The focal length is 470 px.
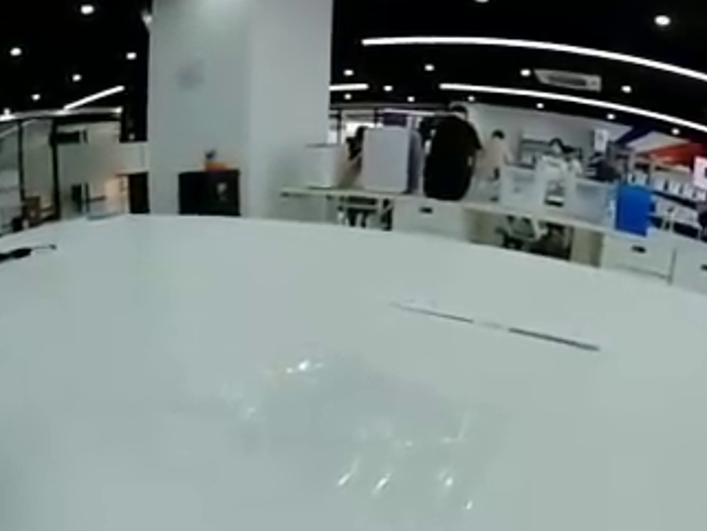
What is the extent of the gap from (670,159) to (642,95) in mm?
863

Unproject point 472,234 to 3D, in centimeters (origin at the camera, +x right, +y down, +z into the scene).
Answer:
(62.2, -17.4, 242.3)

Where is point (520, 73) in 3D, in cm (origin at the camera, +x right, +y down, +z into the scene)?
(173.0, -206.8, 442.8)

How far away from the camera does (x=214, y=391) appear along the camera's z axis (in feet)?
1.311

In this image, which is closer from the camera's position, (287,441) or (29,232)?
(287,441)

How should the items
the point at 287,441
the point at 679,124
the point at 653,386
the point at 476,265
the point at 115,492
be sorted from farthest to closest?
the point at 679,124 → the point at 476,265 → the point at 653,386 → the point at 287,441 → the point at 115,492

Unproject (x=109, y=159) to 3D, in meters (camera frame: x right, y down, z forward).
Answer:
(-2.956, -1.429, 5.169)

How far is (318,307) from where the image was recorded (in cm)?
64.3

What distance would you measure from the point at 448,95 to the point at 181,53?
323.1 centimetres

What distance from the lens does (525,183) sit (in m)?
2.090

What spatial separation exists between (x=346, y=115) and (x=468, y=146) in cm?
302.3

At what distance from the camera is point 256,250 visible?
40.34 inches

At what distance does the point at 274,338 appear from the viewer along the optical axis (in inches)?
20.84

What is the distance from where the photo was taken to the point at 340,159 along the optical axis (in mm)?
2503

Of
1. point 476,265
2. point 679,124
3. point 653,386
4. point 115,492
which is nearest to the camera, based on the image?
point 115,492

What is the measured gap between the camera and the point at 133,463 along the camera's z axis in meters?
0.285

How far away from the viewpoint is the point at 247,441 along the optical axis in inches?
12.81

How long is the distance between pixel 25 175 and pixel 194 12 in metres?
3.751

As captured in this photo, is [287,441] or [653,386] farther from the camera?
[653,386]

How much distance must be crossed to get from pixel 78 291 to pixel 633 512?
81.6 cm

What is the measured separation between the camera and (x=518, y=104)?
16.401 ft

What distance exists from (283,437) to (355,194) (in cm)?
214.8

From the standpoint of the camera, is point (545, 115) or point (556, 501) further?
point (545, 115)
